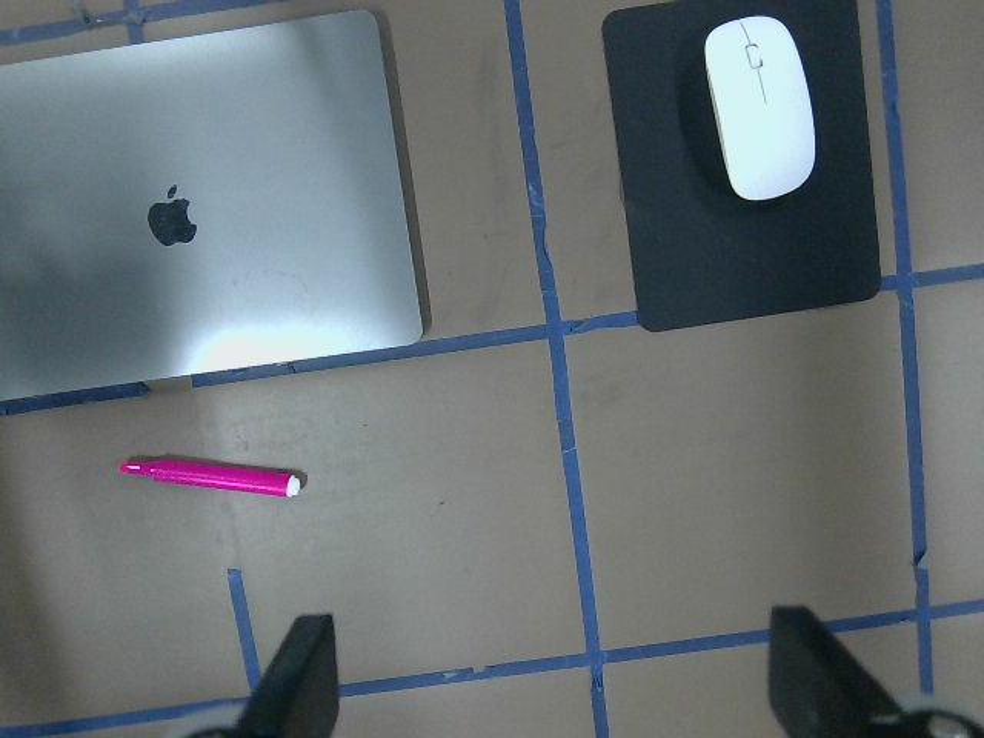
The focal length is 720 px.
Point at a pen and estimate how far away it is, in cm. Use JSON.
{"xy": [162, 469], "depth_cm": 49.3}
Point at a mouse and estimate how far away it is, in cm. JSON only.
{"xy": [757, 77], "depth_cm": 44.2}
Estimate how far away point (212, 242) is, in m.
0.47
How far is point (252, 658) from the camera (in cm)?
51.9
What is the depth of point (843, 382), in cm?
49.2
